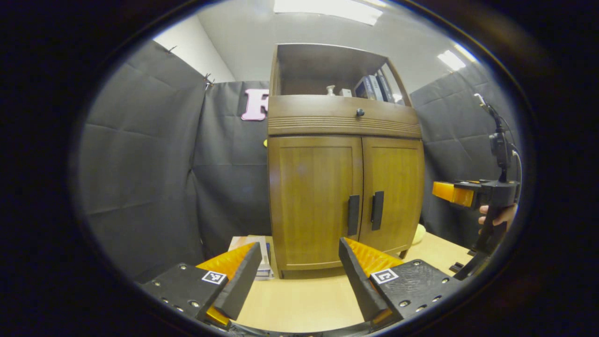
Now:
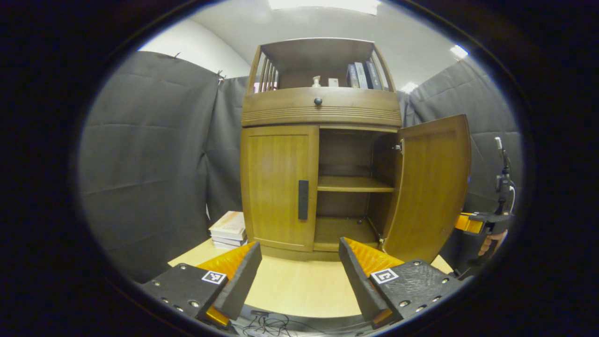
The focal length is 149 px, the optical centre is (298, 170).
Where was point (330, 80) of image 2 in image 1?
[344, 91]
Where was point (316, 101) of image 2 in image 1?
[359, 111]
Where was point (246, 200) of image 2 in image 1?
[277, 221]
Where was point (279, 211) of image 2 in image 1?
[322, 231]
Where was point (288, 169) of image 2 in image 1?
[333, 184]
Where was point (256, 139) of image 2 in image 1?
[291, 150]
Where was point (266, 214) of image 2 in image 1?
[305, 237]
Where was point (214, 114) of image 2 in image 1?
[201, 123]
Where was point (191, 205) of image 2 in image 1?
[181, 233]
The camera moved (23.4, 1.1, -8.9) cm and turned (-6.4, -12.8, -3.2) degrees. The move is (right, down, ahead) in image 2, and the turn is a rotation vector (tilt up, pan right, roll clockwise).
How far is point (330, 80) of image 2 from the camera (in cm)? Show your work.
In image 1: (344, 91)
Lens distortion: too large to triangulate
Depth: about 62.3 cm
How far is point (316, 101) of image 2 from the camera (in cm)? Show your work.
In image 1: (359, 111)
Lens distortion: too large to triangulate
Depth: about 42.7 cm
